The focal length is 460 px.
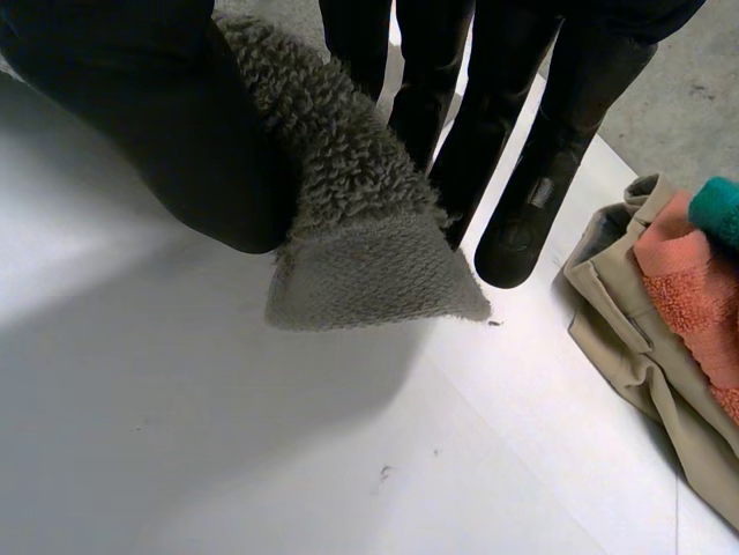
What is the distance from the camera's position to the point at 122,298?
133 millimetres

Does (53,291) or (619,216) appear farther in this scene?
(619,216)

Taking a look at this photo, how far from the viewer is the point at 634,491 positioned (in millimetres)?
214

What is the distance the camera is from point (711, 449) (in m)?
0.23

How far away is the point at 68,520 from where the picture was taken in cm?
10.0

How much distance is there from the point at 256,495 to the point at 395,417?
0.06 m

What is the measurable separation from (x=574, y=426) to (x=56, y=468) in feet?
0.68

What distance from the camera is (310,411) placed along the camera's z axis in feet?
0.48

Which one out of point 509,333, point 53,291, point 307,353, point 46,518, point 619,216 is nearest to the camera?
point 46,518

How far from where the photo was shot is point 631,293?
0.772 feet

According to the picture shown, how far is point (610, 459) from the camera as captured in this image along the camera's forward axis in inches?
8.55

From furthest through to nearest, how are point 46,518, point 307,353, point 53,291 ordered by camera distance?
point 307,353, point 53,291, point 46,518

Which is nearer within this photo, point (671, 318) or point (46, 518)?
point (46, 518)

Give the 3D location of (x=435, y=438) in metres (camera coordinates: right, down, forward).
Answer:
(0.026, 0.061, 0.167)

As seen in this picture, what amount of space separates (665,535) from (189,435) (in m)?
0.22

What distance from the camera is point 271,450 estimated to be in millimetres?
132

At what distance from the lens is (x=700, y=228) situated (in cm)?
22.9

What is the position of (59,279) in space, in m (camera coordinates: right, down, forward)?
(-0.086, 0.002, 0.127)

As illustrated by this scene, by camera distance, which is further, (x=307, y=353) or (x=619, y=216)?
(x=619, y=216)

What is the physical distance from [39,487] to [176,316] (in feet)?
0.18

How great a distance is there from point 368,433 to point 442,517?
37mm

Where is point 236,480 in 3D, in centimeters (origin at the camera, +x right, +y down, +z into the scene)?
(-3.5, 5.6, 12.3)

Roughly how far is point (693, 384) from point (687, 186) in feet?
1.50
